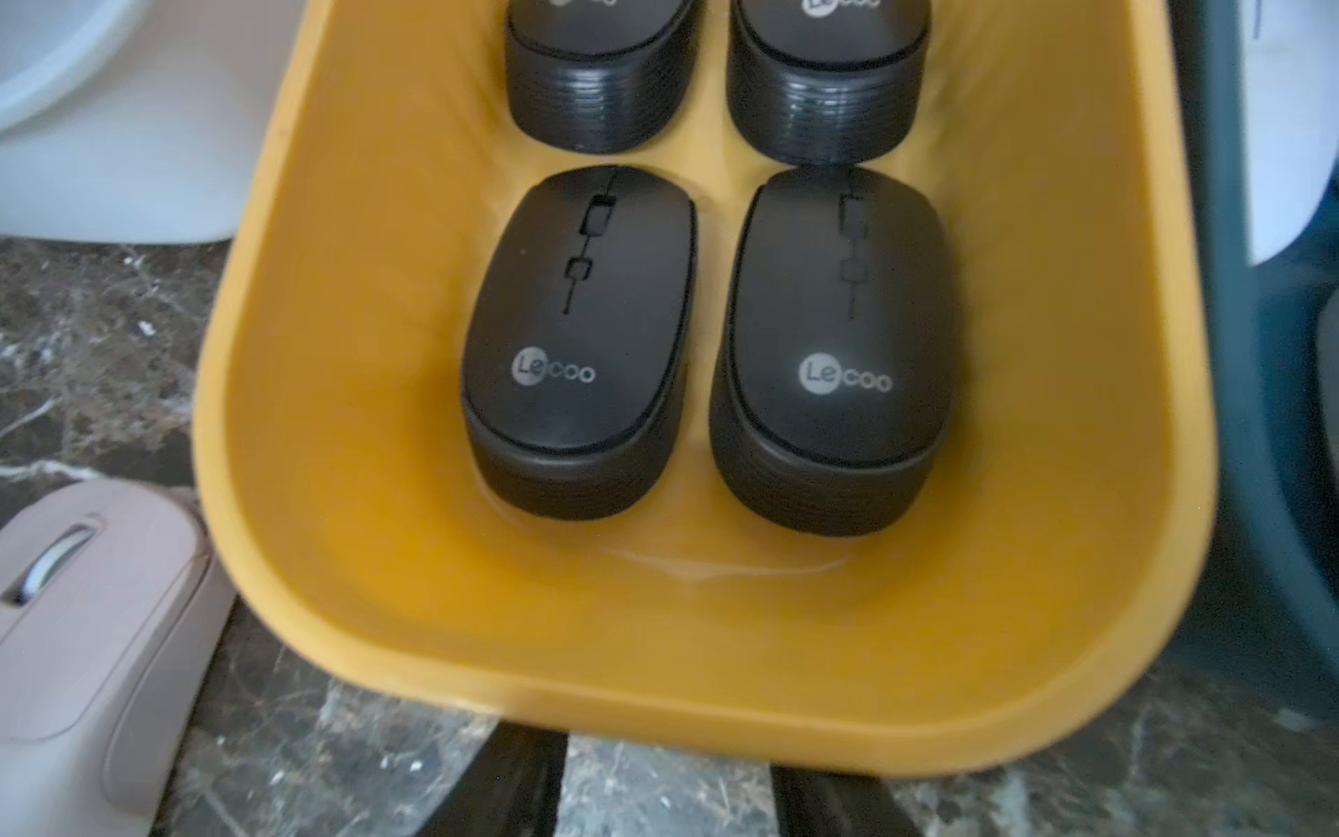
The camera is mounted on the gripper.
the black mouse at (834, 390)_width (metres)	0.055
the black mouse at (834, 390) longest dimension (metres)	0.091
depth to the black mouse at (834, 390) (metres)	0.107
